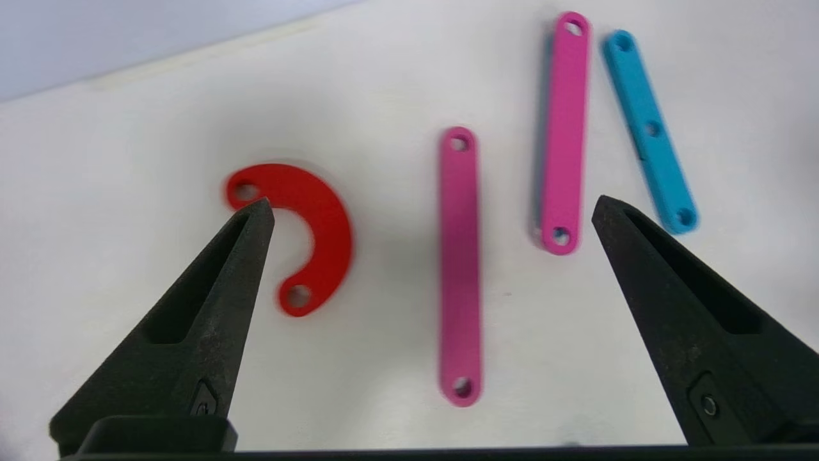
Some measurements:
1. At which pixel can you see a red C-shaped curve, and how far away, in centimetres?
(x=313, y=223), 18.3 centimeters
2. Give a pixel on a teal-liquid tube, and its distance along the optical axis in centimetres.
Teal-liquid tube not visible
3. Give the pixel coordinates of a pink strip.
(x=459, y=257)
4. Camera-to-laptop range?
No laptop in this image
